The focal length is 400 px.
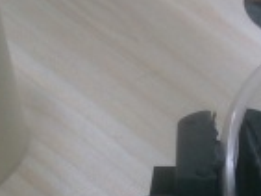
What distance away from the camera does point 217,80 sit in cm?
22.4

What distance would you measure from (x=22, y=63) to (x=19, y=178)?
6.4 centimetres

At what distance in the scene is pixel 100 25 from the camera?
23.9 centimetres

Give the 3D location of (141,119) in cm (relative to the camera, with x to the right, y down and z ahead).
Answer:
(0.6, 1.1, 20.8)

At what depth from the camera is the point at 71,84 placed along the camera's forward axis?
0.712 feet

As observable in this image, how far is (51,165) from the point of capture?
7.61 inches

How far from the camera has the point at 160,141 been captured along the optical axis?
202 millimetres

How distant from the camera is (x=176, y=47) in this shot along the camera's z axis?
0.768 ft

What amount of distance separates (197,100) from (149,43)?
0.045 metres

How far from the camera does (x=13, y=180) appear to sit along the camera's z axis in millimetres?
189

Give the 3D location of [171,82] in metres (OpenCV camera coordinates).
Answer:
(0.023, -0.009, 0.221)

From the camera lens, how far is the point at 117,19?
24.2 centimetres

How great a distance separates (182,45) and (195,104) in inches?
1.58

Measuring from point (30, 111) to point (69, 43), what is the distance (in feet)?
0.153

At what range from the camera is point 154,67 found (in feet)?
0.741

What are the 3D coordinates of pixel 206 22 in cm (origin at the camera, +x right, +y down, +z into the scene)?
(4.7, -4.6, 24.5)
